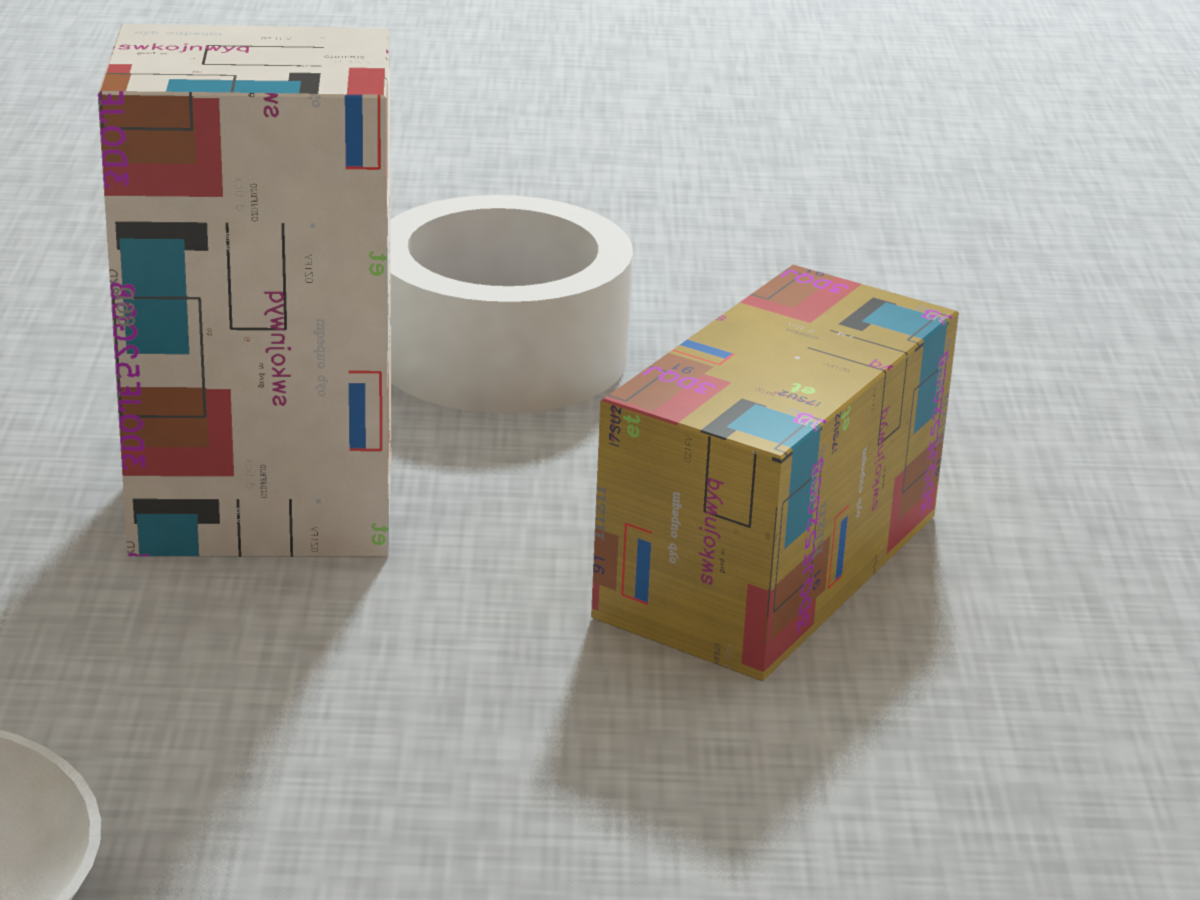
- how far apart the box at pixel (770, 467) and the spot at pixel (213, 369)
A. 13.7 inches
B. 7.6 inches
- B.
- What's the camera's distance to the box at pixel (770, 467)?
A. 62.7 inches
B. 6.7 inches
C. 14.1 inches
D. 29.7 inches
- D.
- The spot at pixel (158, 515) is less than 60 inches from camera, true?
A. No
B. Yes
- B.
